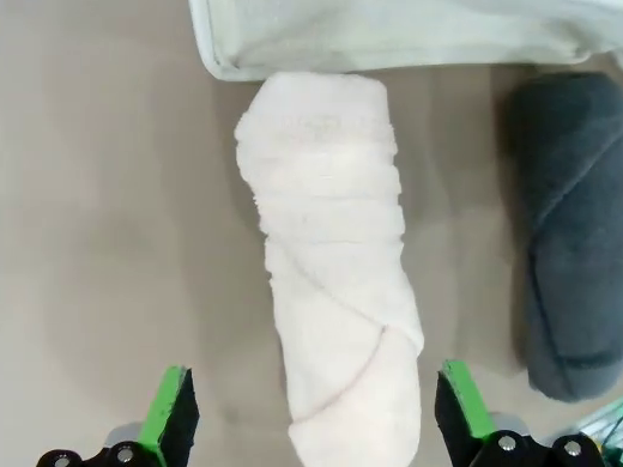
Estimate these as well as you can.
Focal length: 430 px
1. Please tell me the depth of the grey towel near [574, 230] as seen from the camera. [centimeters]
22.2 centimeters
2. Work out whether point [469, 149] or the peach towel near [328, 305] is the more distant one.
Point [469, 149]
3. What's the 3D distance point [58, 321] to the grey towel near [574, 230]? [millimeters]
310 millimeters
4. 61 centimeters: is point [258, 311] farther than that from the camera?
No
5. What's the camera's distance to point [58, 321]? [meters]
0.226 meters
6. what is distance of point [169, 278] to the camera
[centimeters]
23.7 centimeters
